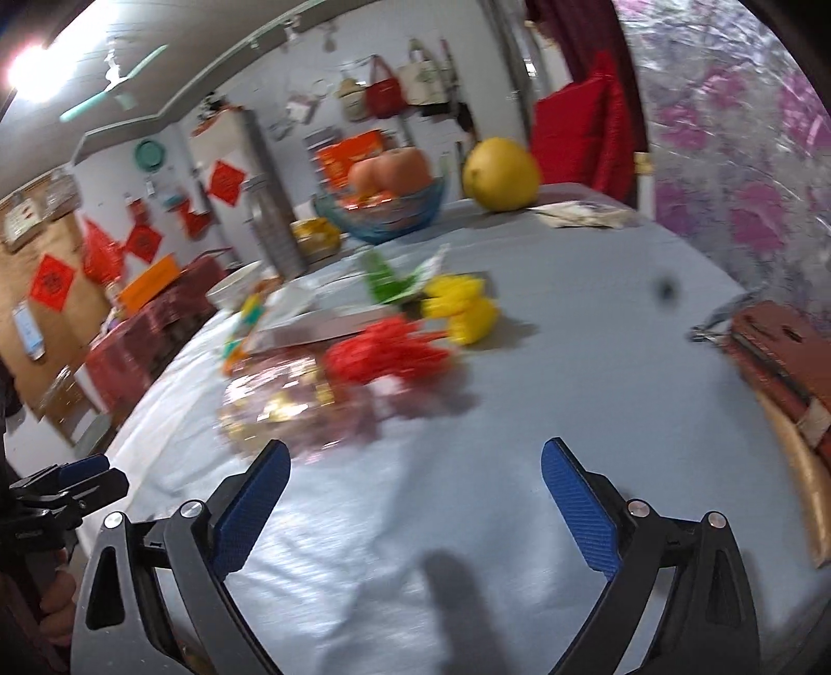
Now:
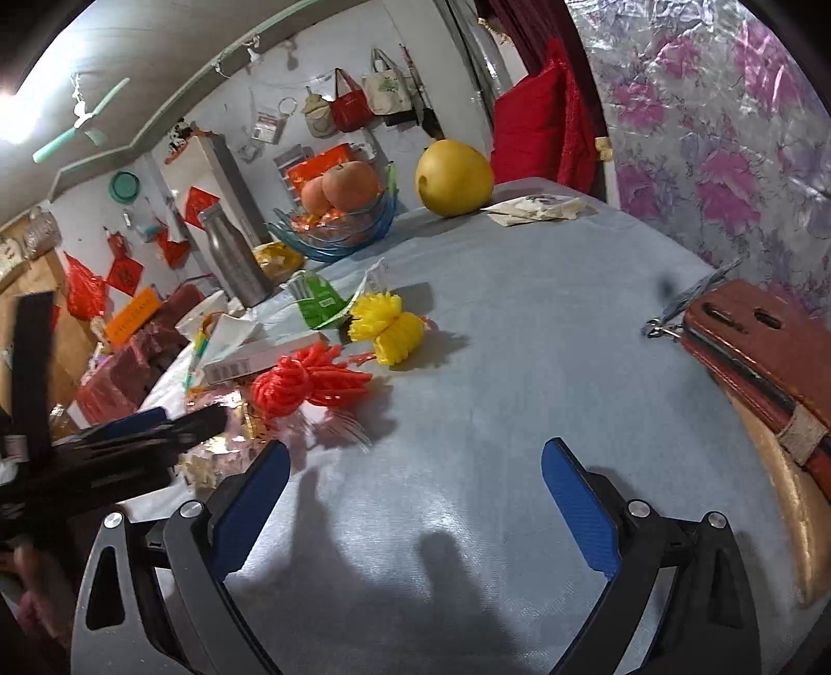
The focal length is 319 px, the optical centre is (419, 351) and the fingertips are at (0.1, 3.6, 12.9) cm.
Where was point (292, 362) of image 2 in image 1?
[376, 332]
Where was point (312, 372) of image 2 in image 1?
[395, 343]
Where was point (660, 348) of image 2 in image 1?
[702, 352]
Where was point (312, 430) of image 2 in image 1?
[386, 401]
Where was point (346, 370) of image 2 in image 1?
[425, 345]
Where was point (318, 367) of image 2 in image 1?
[399, 339]
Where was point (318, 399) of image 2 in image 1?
[401, 369]
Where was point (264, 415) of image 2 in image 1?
[341, 382]
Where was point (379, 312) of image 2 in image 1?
[462, 293]
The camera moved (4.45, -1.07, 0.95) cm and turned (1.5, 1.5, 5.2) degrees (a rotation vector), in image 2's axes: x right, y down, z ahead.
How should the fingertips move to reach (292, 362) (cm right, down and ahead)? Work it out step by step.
Same point in image 1: (376, 332)
Lens distortion: too large to triangulate
Depth ≈ 16.6 cm
Right of the camera ≈ -7.0 cm
Down from the camera ≈ 0.6 cm
From the fingertips = (right, down, depth) - fingertips = (-7.0, 0.6, 16.6) - (0.1, 3.6, 12.9) = (-7.1, -3.0, 3.7) cm
Between the fingers? no
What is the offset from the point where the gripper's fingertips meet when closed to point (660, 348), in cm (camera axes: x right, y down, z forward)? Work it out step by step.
Same point in image 1: (702, 352)
Lens distortion: too large to triangulate
Depth ≈ 13.8 cm
Right of the camera ≈ 13.2 cm
Down from the camera ≈ -0.2 cm
From the fingertips = (right, down, depth) - fingertips = (13.2, -0.2, 13.8) - (0.1, 3.6, 12.9) = (13.1, -3.8, 0.9) cm
Between the fingers? no
